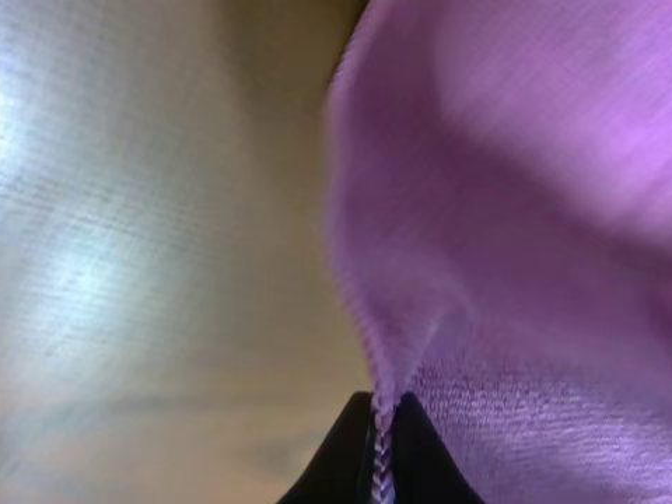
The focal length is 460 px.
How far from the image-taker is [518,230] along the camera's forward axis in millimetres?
166

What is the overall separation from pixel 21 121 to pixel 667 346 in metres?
0.253

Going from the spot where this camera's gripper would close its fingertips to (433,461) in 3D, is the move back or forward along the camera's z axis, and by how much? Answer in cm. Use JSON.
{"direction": "back", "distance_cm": 3.2}

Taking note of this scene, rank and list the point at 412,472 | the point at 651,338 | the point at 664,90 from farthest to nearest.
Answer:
the point at 651,338 → the point at 664,90 → the point at 412,472

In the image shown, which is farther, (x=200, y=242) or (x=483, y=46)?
(x=200, y=242)

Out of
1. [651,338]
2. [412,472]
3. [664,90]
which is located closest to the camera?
[412,472]

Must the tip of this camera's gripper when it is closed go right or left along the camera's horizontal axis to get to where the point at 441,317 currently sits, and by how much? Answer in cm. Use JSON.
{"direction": "right", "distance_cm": 2.7}

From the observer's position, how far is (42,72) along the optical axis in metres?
0.112

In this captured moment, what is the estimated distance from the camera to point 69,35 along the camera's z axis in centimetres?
10.9

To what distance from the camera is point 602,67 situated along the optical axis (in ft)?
0.455

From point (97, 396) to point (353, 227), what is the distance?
0.113 metres

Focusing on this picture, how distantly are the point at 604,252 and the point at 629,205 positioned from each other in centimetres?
2.2

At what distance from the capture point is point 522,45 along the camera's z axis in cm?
13.0

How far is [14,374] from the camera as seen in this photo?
0.158 meters

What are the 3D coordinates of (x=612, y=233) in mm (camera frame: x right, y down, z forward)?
(115, -8, 179)

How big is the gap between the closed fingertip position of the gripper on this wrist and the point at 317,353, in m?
0.101

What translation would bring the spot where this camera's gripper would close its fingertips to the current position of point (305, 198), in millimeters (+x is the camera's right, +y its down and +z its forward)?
(-18, -52, 56)

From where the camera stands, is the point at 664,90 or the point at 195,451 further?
the point at 195,451

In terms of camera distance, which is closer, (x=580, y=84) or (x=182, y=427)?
(x=580, y=84)

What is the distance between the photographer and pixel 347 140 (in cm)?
13.7

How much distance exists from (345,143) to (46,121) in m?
0.076

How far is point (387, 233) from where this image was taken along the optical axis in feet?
0.494

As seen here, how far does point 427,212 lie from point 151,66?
0.090m

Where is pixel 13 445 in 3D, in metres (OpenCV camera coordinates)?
(-0.116, 0.070, 0.175)

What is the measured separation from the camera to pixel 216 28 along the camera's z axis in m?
0.116

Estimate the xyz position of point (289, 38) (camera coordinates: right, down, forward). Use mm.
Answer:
(-12, -56, 122)

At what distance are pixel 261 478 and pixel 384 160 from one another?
18.0cm
